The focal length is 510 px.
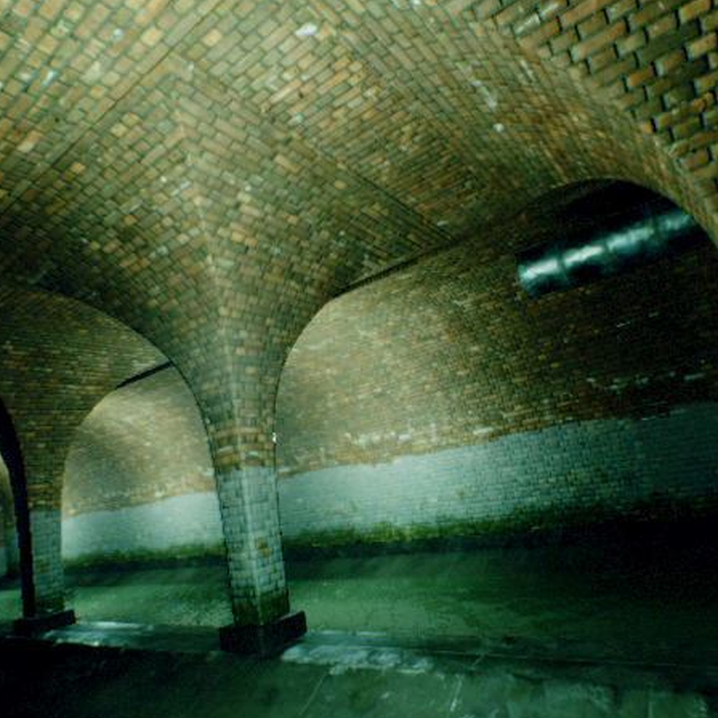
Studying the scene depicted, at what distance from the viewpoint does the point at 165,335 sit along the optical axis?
576 cm

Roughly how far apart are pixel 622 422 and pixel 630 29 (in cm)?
612

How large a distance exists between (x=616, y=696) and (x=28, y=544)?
861cm

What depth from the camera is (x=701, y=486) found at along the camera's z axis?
6.99 m

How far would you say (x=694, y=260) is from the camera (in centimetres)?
684

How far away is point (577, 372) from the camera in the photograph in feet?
26.6

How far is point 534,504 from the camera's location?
8.37 m

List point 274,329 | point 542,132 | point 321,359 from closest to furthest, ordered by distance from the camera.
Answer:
point 542,132 < point 274,329 < point 321,359

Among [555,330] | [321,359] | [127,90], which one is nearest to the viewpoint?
[127,90]

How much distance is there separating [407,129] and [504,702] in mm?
4475

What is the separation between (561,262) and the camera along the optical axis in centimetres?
596

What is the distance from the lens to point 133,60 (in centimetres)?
341

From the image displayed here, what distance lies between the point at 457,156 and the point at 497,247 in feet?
7.11

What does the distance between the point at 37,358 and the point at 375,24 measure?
7.01m

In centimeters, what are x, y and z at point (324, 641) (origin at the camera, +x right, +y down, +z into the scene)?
(-33, 281, 489)

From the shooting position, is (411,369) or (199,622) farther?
(411,369)

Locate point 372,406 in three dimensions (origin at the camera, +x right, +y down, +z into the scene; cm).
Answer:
(31, 100, 1036)

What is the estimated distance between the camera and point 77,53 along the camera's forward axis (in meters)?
3.32

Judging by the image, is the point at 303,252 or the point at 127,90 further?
the point at 303,252

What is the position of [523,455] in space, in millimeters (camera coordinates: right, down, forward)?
(2842, 1696, 8566)

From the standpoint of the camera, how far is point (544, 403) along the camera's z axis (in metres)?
8.42

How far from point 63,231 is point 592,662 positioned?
5.80 meters

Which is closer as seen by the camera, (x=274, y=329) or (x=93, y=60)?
(x=93, y=60)
